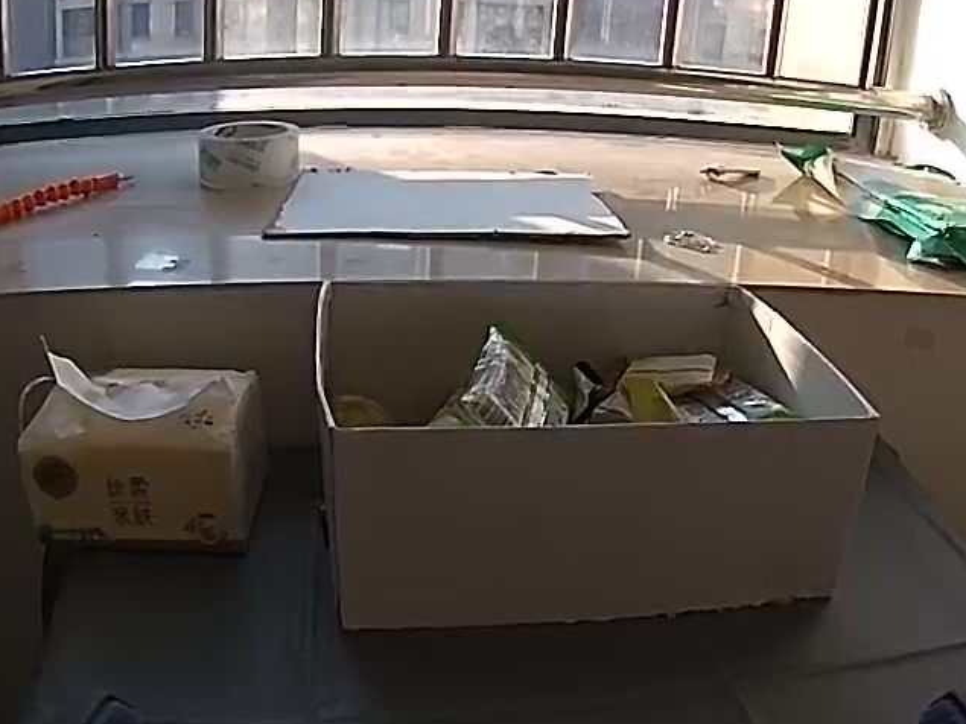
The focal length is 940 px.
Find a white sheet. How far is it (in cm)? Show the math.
Pixel: (446, 206)
Edges: (281, 205), (612, 210)
Apparent size = √((612 - 281)² + (210 - 205)²) = 331 px
True size ≈ 27.7 cm
Depth = focal length × true size / apparent size = 940 × 27.7 / 331 = 78.7 cm
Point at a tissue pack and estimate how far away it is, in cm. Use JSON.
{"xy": [142, 473], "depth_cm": 49.0}
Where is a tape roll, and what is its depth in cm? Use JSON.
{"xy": [248, 155], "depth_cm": 79.6}
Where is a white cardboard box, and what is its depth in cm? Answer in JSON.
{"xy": [591, 519], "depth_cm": 46.6}
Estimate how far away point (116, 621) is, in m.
0.459
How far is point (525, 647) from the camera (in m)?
0.475
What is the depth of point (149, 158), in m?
0.895
